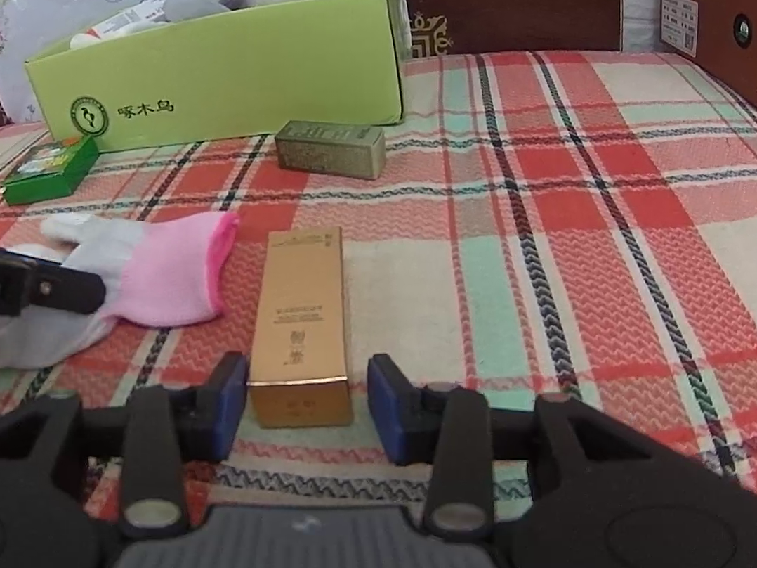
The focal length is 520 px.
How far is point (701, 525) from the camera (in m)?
0.043
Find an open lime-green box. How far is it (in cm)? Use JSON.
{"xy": [233, 92], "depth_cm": 33.8}
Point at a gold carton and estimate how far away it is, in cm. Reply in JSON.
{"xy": [305, 307], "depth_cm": 17.6}
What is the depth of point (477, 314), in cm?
19.2
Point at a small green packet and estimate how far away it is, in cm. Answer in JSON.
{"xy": [50, 166], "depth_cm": 34.1}
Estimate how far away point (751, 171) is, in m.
0.221
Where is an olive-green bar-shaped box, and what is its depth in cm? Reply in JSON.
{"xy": [331, 149], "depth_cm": 28.8}
